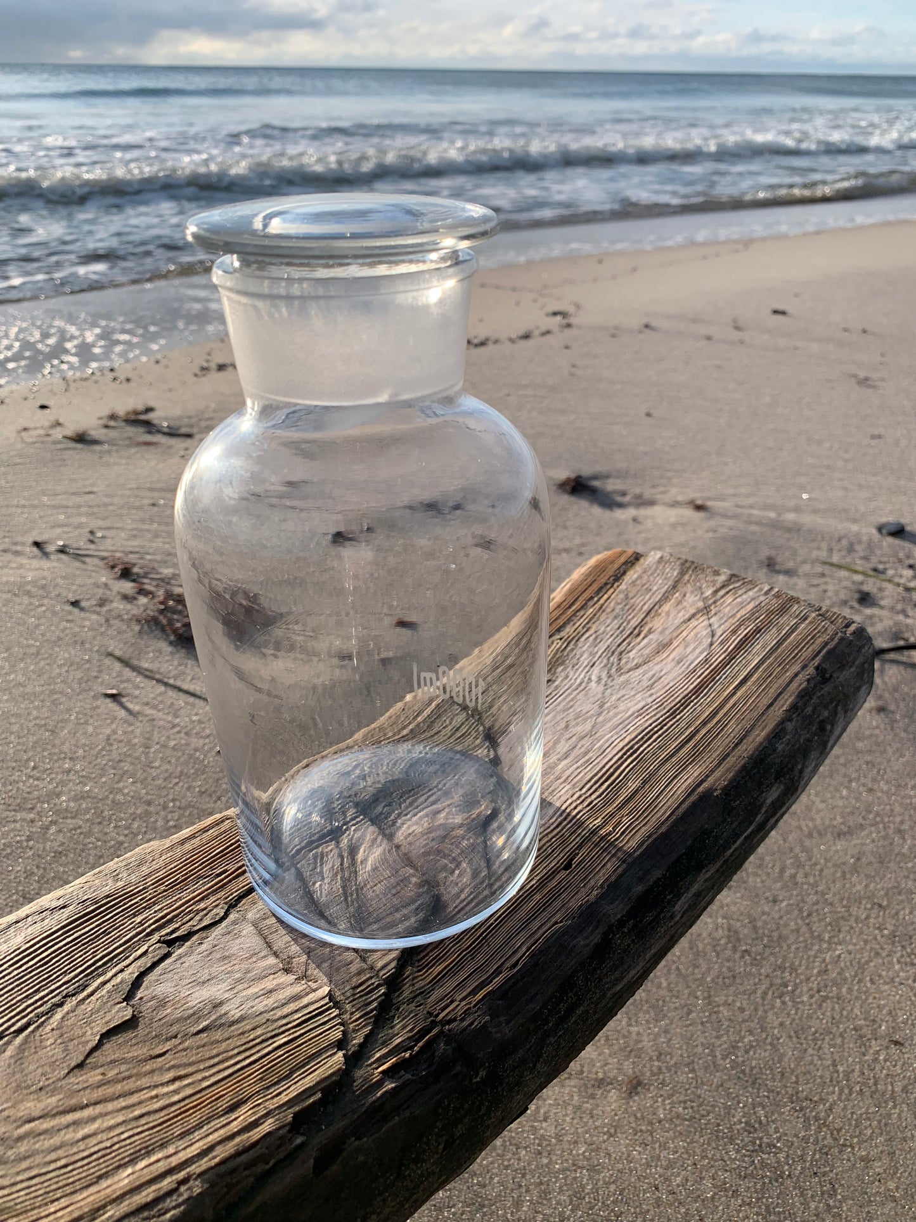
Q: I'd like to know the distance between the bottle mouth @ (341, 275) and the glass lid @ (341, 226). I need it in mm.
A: 10 mm
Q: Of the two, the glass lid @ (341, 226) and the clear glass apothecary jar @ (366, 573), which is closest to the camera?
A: the glass lid
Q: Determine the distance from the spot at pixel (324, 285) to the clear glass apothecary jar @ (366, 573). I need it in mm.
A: 78 mm
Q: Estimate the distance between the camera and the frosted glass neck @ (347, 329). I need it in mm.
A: 271 mm
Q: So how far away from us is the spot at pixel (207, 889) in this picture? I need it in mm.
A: 337 mm
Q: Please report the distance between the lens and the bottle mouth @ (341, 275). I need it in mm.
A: 263 mm
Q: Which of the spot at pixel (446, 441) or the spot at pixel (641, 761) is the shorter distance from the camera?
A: the spot at pixel (446, 441)
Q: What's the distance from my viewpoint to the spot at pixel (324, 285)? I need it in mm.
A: 266 mm
